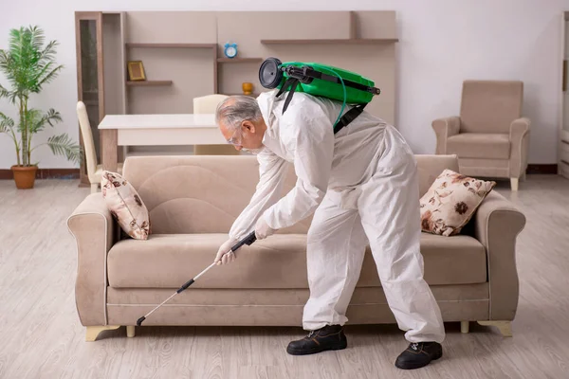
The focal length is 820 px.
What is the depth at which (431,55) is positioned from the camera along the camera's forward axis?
796 centimetres

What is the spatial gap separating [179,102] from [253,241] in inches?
190

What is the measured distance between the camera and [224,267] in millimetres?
3338

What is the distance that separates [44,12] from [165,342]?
16.8 ft

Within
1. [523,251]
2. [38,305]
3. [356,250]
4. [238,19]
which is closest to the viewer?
[356,250]

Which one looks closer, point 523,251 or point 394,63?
point 523,251

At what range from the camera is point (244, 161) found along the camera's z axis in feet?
12.7

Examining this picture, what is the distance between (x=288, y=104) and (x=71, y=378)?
131cm

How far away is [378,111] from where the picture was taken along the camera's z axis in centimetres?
789

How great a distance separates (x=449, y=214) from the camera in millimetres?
3521

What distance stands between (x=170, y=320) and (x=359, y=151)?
107cm

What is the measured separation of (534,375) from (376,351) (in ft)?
2.03

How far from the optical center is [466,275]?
3.37 m

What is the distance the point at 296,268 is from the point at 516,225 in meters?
0.93

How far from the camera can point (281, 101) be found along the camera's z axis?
114 inches

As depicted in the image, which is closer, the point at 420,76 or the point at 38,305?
the point at 38,305

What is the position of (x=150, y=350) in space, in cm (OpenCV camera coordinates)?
(-55, 66, 334)

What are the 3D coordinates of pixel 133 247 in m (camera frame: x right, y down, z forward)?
(-0.62, 0.24, 3.37)

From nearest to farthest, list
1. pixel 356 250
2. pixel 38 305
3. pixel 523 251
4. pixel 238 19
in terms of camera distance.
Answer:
pixel 356 250 < pixel 38 305 < pixel 523 251 < pixel 238 19

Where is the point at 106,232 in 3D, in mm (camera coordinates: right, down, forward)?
(-732, 178, 3359)

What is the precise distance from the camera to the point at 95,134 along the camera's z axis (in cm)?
743

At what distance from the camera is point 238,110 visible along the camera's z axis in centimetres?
290

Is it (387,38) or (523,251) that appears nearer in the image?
(523,251)
